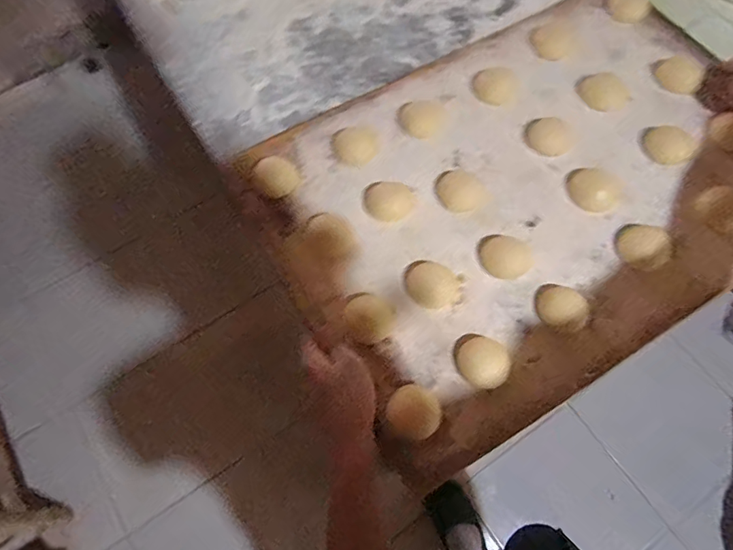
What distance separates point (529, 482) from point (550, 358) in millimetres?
955

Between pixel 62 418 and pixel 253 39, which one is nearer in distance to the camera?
pixel 253 39

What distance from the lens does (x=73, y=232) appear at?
5.117 feet

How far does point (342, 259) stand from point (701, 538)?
1.482m

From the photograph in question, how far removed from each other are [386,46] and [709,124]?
0.427m

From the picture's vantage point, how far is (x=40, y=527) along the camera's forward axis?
1.177m

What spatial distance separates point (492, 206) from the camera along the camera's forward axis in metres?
0.532

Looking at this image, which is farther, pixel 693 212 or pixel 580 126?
pixel 580 126

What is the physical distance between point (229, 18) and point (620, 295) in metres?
0.650

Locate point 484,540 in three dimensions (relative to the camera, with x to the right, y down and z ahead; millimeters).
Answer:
(309, 689, 1217)

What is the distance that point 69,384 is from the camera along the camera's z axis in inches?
54.91

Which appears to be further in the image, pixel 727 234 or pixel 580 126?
pixel 580 126

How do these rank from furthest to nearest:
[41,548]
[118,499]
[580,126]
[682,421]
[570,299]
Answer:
1. [682,421]
2. [118,499]
3. [41,548]
4. [580,126]
5. [570,299]

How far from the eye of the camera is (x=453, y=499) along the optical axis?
124.8 centimetres

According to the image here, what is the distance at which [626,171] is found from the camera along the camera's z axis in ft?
1.834

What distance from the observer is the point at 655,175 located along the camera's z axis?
21.55 inches

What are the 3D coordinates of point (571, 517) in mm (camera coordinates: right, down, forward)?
(540, 639, 1230)

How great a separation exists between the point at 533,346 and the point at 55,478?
4.428 ft

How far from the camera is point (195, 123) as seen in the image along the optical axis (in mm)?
633

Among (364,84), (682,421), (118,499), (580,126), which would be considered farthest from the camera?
(682,421)

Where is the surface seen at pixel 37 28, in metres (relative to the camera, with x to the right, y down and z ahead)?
(-1.159, -0.866, 1.721)

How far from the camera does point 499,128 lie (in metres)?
0.577

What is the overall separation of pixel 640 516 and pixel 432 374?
45.43 inches
